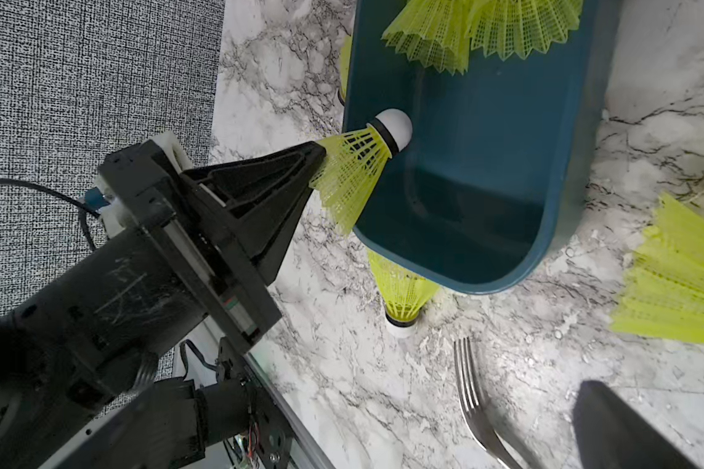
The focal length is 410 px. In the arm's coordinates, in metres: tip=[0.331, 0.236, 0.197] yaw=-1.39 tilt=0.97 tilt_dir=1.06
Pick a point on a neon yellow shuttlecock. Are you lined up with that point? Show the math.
Neon yellow shuttlecock: at (358, 152)
Where the gripper would land, going straight down: (637, 305)
Error right in the picture ≈ -0.119 m
Error up in the picture ≈ 0.080 m
Picture right, in the arm's axes = (cos(yaw), sin(yaw)) = (cos(-1.39), sin(-1.39)) = (0.180, -0.984)
Picture up, in the arm's axes = (-sin(yaw), cos(yaw)) = (0.984, 0.180)
Move = error right * picture right + error up * picture up = -0.119 * (0.180, -0.984) + 0.080 * (0.984, 0.180) = (0.057, 0.131) m
New position = tip + move = (0.331, 0.236) + (0.057, 0.131) = (0.388, 0.367) m
Distance to move = sqrt(0.057^2 + 0.131^2) = 0.143 m
Lined up (within 0.02 m)? 0.143 >= 0.02, so no
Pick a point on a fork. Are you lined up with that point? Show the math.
Fork: at (481, 429)
Where the gripper would land, going straight down: (637, 305)
Error right in the picture ≈ -0.092 m
Error up in the picture ≈ -0.088 m
Picture right, in the arm's axes = (cos(yaw), sin(yaw)) = (cos(-1.39), sin(-1.39)) = (0.180, -0.984)
Picture up, in the arm's axes = (-sin(yaw), cos(yaw)) = (0.984, 0.180)
Move = error right * picture right + error up * picture up = -0.092 * (0.180, -0.984) + (-0.088) * (0.984, 0.180) = (-0.103, 0.075) m
New position = tip + move = (0.331, 0.236) + (-0.103, 0.075) = (0.228, 0.311) m
Distance to move = sqrt((-0.103)^2 + 0.075^2) = 0.127 m
Lined up (within 0.02 m)? 0.127 >= 0.02, so no
